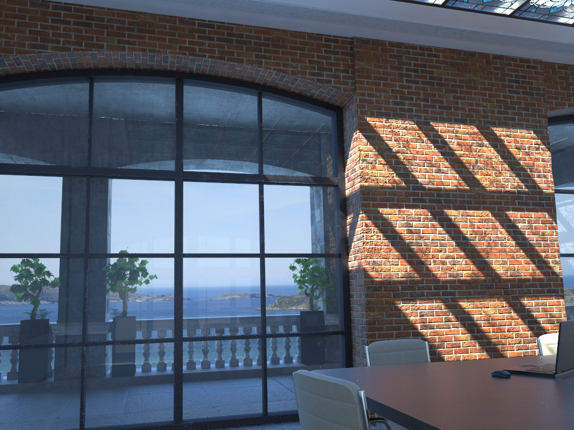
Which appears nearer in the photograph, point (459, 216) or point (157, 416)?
point (157, 416)

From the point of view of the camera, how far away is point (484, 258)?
212 inches

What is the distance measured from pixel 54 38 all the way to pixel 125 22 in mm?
660

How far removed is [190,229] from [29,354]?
187cm

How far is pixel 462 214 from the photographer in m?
5.38

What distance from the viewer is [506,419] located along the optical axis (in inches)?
66.9

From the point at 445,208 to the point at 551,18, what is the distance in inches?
86.2

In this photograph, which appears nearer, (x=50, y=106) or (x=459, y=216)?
(x=50, y=106)

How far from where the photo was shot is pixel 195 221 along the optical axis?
5.10m

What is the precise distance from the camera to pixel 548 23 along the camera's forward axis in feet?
16.9

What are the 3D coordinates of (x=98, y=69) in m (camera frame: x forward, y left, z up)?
(4.95, 1.88, 1.65)

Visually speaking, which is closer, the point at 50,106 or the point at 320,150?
the point at 50,106

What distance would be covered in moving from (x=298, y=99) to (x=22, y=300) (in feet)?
11.3

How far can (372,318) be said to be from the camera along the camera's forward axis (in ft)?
16.2

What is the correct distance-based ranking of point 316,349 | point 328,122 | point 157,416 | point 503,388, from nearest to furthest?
point 503,388, point 157,416, point 316,349, point 328,122

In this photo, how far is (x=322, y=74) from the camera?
5.19 meters

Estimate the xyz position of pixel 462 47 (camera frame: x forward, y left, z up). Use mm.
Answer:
(5609, -1978, 2113)

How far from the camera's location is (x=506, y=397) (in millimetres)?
2053

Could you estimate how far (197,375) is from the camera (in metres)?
4.91

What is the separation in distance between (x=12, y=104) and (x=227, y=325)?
2995 mm

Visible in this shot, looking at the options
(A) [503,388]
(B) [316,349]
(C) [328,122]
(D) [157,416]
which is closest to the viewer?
(A) [503,388]

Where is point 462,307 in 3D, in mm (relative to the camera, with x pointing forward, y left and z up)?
(5231, -1851, -768)

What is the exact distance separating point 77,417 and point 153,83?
336cm
